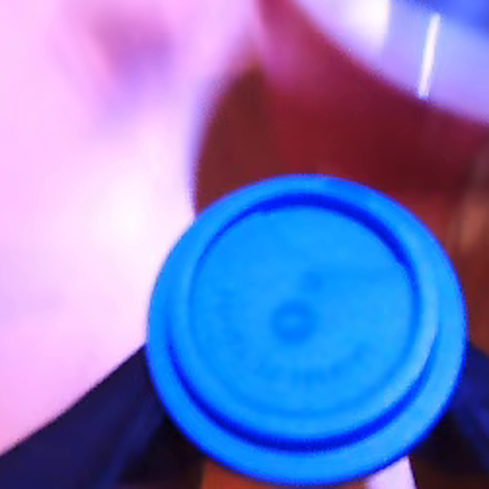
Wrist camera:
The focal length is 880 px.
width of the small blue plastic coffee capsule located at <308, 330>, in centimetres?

3.2 cm, roughly.

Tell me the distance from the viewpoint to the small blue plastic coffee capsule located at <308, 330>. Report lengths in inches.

Somewhere near 3.5 in.

